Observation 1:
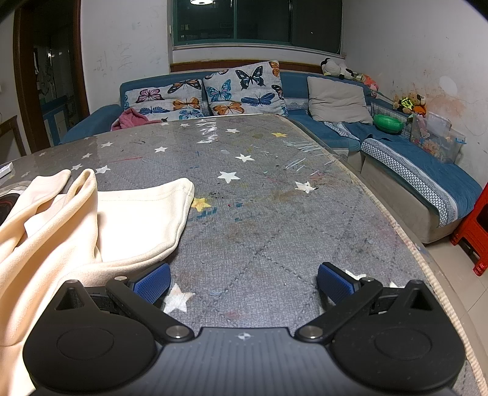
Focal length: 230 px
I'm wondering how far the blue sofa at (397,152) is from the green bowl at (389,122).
approximately 48.7 centimeters
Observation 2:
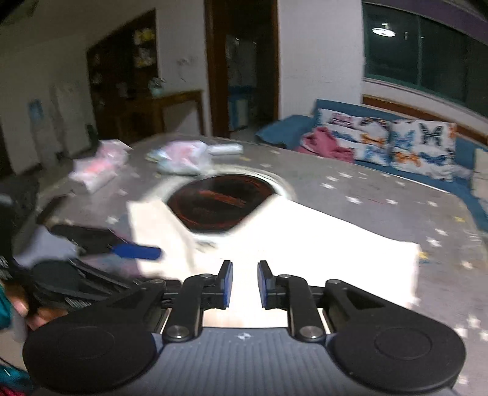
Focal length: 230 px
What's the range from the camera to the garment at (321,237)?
approximately 32.7 centimeters
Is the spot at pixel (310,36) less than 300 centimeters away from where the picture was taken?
yep
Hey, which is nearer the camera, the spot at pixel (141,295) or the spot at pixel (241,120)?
the spot at pixel (141,295)
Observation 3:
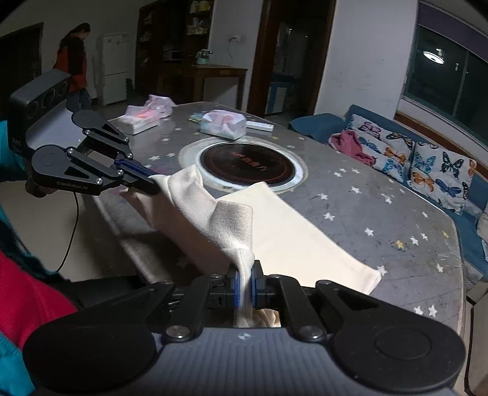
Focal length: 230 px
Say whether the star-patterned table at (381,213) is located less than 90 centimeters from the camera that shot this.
yep
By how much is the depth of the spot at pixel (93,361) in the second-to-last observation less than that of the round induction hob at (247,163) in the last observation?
50.0 centimeters
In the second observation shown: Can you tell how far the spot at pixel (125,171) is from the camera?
approximately 59.5 centimeters
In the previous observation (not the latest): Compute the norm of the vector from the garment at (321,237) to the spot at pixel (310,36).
approximately 198.7 centimeters
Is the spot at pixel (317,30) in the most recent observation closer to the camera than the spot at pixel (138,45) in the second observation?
nope
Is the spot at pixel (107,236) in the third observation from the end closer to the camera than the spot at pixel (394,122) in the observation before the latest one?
yep
